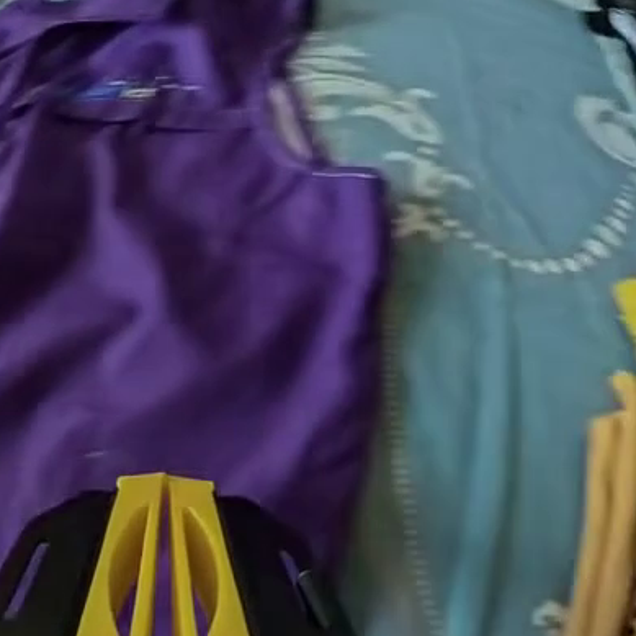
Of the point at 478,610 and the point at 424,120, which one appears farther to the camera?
the point at 424,120

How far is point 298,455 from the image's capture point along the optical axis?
26.5 cm

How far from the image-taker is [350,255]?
1.108ft

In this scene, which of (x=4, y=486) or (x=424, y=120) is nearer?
(x=4, y=486)

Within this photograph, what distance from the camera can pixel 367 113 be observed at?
445mm

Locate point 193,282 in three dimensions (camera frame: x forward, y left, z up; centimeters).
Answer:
(32.9, 8.6, 2.8)

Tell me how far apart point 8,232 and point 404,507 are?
373mm

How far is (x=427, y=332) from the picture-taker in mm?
324

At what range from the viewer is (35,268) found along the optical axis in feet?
1.077

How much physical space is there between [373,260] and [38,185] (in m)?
0.297

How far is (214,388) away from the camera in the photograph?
289 mm

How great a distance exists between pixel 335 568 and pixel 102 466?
15.9 cm

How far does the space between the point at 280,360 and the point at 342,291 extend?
6.5cm

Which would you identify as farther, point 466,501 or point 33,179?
point 33,179

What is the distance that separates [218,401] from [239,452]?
0.037 meters

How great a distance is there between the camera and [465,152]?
0.425 meters

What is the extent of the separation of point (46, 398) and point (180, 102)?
31.6cm

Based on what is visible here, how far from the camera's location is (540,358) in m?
0.323

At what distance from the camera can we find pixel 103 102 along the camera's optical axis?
1.416 ft

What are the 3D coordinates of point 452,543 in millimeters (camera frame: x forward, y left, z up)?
(253, -86, -124)

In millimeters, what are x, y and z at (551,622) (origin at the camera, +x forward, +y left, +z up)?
(234, -159, -163)
